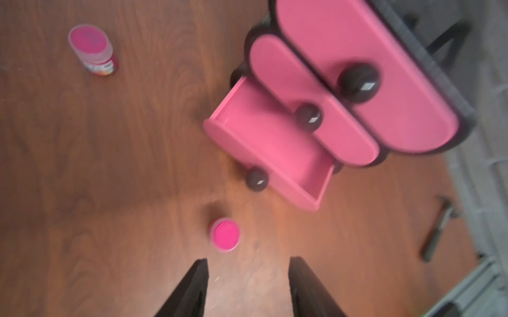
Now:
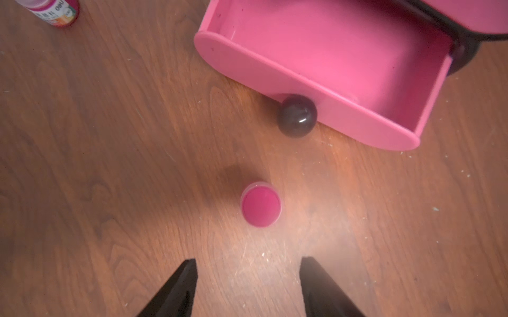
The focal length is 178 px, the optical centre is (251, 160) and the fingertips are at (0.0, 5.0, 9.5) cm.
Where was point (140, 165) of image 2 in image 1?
[131, 190]
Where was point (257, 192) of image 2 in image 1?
[225, 224]
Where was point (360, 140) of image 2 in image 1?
[290, 201]
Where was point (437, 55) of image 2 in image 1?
[326, 163]
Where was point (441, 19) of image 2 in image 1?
[327, 150]
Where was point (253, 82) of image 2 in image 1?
[234, 153]
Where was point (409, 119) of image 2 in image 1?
[315, 193]
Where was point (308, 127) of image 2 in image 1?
[263, 187]
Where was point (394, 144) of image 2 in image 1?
[307, 207]
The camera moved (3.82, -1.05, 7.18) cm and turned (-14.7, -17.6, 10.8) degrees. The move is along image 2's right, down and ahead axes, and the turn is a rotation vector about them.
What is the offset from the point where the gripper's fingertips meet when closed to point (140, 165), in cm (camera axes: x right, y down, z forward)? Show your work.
In image 1: (131, 190)
Lens distortion: small
With the camera's turn undone = (131, 190) rotated by (14.7, 17.6, -10.8) degrees = (202, 157)
Parallax in x = 202 − 140 = 62 px
Pixels from centre = 202 − 251 = -49 px
Depth = (focal length × move right − pixels from centre × move ahead) / parallax = (178 × 3.82 − (-49) × 7.18) / 62 = (679.96 − (-351.82)) / 62 = 1031.78 / 62 = 16.6 cm
Right of the camera = (x − centre x) × depth / focal length = (140 − 251) × 16.6 / 178 = -10.4 cm
Down from the camera = (y − centre y) × depth / focal length = (165 − 160) × 16.6 / 178 = 0.5 cm
Offset = (right, down, depth) − fingertips = (-10.4, 0.5, 16.6) − (0.0, 5.0, 9.5) = (-10.4, -4.5, 7.1) cm
If I closed now, would that point be between the fingertips? no
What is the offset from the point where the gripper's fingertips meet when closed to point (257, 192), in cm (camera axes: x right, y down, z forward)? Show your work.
In image 1: (225, 224)
Lens distortion: small
With the camera's turn undone = (225, 224) rotated by (14.7, 17.6, -10.8) degrees = (288, 175)
Parallax in x = 288 − 257 = 31 px
Pixels from centre = 288 − 251 = 37 px
Depth = (focal length × move right − pixels from centre × move ahead) / parallax = (178 × 3.82 − 37 × 7.18) / 31 = (679.96 − 265.66) / 31 = 414.3 / 31 = 13.4 cm
Right of the camera = (x − centre x) × depth / focal length = (257 − 251) × 13.4 / 178 = 0.5 cm
Down from the camera = (y − centre y) × depth / focal length = (192 − 160) × 13.4 / 178 = 2.4 cm
Offset = (right, down, depth) − fingertips = (0.5, 2.4, 13.4) − (0.0, 5.0, 9.5) = (0.5, -2.6, 3.9) cm
If I closed now, would that point be between the fingertips? no
